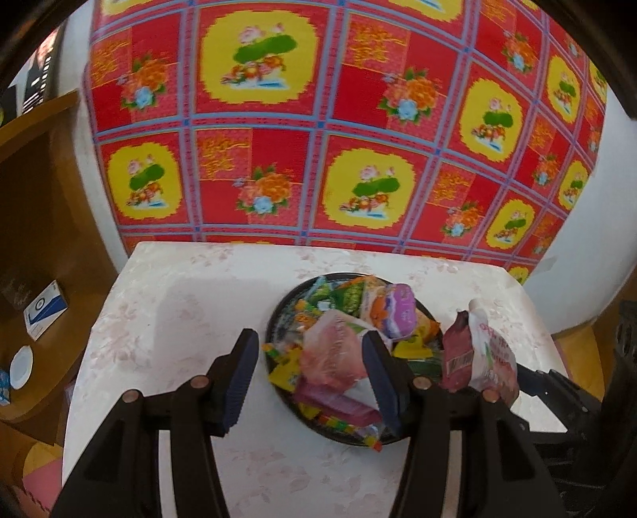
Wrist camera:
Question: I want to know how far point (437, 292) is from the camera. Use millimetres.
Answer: I'd estimate 287 mm.

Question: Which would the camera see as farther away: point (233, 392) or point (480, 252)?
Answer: Point (480, 252), I'd say.

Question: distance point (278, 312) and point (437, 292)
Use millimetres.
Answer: Looks like 208 mm.

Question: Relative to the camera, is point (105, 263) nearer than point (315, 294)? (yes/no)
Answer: no

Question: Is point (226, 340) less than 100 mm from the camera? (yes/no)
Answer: no

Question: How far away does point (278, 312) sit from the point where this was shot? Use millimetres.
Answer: It's roughly 217 mm from the lens.

